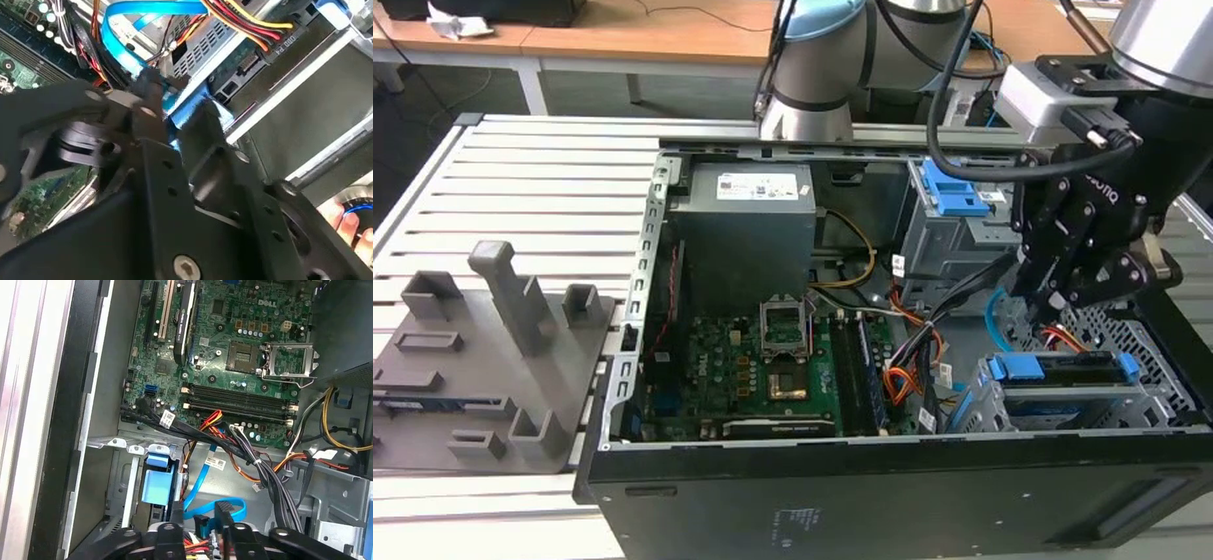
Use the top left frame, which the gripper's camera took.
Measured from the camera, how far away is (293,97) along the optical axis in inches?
11.19

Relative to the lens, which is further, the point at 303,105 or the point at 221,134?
the point at 303,105

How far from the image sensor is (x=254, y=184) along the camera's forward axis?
0.108m

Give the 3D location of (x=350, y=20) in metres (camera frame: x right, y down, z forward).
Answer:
(0.078, -0.057, 0.168)

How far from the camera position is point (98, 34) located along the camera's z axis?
26.1cm

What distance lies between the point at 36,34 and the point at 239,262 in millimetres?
279

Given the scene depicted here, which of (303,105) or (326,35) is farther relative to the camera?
(303,105)

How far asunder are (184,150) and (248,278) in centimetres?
6.8

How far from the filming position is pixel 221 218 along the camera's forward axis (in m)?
0.093

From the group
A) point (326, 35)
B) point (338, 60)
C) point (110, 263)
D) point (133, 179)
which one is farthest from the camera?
point (338, 60)

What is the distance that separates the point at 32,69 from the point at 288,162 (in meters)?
0.237

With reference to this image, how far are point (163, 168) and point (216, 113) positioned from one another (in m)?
0.065

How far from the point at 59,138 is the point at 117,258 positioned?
43 millimetres

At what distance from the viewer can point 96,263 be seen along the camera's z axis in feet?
0.208

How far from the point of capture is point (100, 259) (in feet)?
0.212

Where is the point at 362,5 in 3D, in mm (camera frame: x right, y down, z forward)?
(81, -62, 162)

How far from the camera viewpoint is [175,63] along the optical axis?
0.241 m

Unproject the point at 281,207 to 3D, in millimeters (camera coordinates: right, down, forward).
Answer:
(30, 21, 113)

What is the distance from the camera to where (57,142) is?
95 millimetres

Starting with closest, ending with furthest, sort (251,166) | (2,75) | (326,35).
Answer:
(251,166)
(326,35)
(2,75)

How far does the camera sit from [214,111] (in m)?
0.149

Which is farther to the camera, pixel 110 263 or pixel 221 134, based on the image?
pixel 221 134
